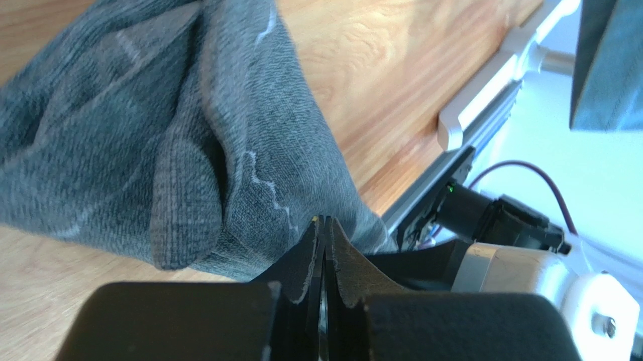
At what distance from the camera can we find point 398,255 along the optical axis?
18.0cm

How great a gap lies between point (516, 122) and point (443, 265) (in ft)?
2.039

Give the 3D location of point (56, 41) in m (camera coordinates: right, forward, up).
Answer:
(-0.067, 0.080, 0.036)

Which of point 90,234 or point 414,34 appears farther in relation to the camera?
point 414,34

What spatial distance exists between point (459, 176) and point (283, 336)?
478 mm

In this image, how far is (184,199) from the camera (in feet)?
0.300

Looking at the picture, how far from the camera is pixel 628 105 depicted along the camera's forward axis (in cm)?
18.8

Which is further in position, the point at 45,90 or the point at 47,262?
the point at 47,262

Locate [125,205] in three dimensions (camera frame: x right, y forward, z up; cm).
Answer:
(-6.0, 9.7, -0.7)

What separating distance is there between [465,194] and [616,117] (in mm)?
230

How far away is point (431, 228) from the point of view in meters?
0.443

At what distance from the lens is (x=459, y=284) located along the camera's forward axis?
137mm

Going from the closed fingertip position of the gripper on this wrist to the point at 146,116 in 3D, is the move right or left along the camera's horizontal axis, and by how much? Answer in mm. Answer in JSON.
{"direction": "left", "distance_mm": 51}

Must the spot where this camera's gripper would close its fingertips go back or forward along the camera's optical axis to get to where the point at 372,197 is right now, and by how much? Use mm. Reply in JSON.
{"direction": "forward", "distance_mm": 139}

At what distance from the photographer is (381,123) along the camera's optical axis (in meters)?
0.239

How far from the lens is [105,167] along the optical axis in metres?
0.090

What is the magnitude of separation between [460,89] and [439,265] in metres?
0.249

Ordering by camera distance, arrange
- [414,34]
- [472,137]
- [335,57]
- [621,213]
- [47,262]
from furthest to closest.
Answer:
1. [621,213]
2. [472,137]
3. [414,34]
4. [335,57]
5. [47,262]

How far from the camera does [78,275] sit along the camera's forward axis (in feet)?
0.373

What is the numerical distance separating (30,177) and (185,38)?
0.054 m

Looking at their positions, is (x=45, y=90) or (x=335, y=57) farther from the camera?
(x=335, y=57)

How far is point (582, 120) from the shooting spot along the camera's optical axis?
0.202m

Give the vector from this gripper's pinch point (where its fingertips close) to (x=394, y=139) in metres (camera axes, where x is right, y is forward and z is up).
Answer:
(0.056, 0.118, 0.056)

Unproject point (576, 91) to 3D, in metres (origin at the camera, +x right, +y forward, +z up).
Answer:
(0.155, 0.199, 0.057)

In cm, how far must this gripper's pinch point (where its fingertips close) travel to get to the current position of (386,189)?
16.5

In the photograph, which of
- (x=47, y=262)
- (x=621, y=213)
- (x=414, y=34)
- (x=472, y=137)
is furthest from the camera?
(x=621, y=213)

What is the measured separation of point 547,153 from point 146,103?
2.440ft
